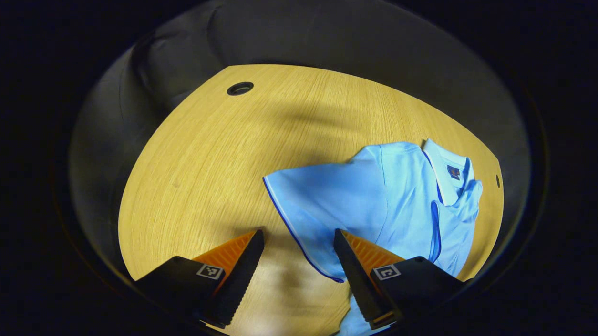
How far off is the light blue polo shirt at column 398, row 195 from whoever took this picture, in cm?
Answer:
About 15.8 cm.
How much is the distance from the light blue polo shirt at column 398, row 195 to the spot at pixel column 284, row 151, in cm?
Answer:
Roughly 16.0 cm in a straight line.
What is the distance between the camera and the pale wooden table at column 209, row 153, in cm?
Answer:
The pale wooden table at column 209, row 153 sits about 19.2 cm away.
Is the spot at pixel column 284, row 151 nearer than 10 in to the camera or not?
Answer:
yes
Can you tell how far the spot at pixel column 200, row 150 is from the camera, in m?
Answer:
Somewhere near 0.194 m.
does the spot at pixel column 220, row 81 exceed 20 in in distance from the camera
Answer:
no
